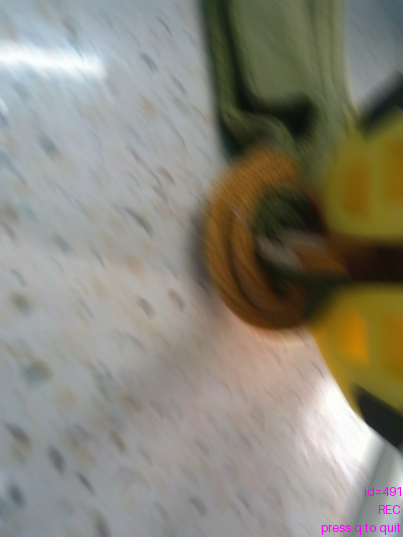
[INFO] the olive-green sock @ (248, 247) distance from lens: 75 millimetres
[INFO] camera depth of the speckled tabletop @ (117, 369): 60 millimetres
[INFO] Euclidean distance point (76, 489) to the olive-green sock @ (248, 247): 56 millimetres
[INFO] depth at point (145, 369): 64 millimetres
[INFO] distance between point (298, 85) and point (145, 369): 96 millimetres
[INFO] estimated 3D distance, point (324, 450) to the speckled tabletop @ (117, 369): 84 millimetres
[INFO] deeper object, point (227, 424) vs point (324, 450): point (324, 450)
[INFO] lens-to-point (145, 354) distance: 64 millimetres
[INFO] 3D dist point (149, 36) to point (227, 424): 93 millimetres
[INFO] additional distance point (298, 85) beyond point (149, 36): 26 millimetres
